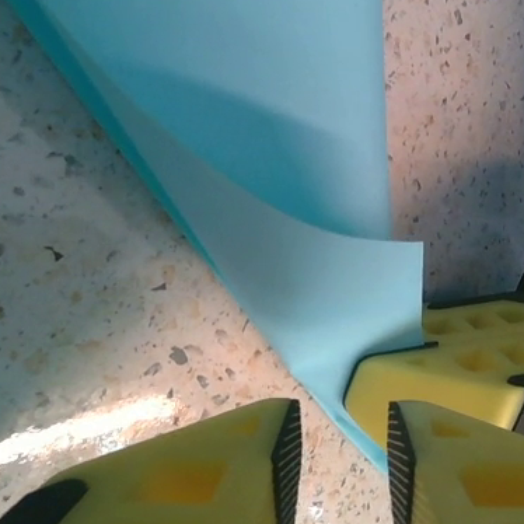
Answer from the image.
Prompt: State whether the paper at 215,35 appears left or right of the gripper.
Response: left

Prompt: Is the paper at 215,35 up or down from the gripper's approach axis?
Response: up

